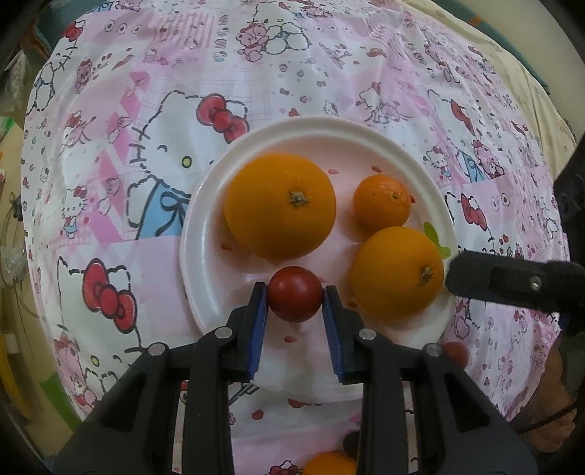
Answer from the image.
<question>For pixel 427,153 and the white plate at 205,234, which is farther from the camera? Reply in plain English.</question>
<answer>Pixel 427,153 is further away.</answer>
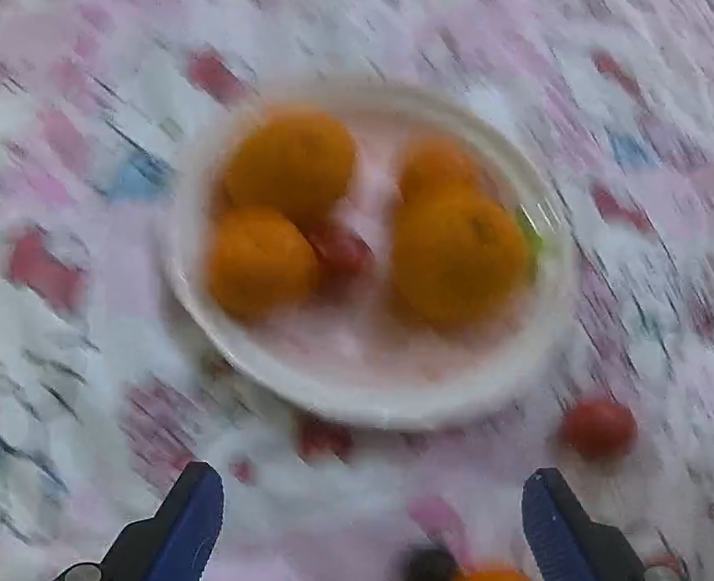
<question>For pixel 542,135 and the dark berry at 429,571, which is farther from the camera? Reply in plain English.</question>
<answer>Pixel 542,135 is further away.</answer>
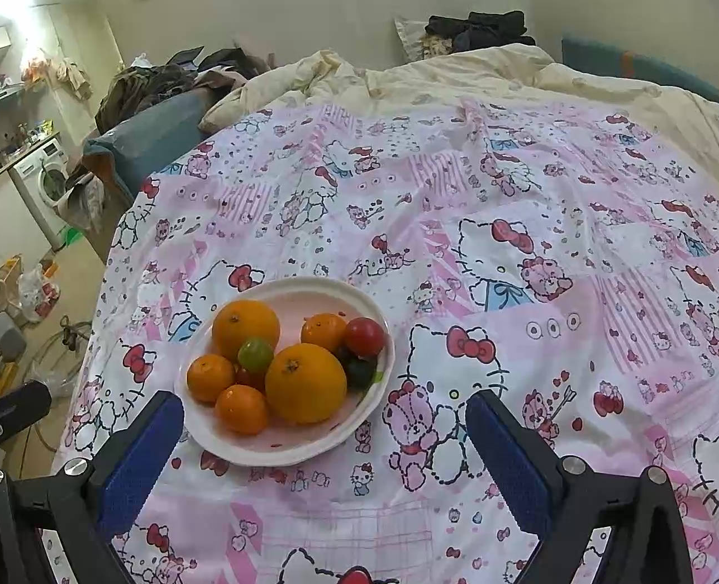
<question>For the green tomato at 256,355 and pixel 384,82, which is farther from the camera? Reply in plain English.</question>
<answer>Pixel 384,82 is further away.</answer>
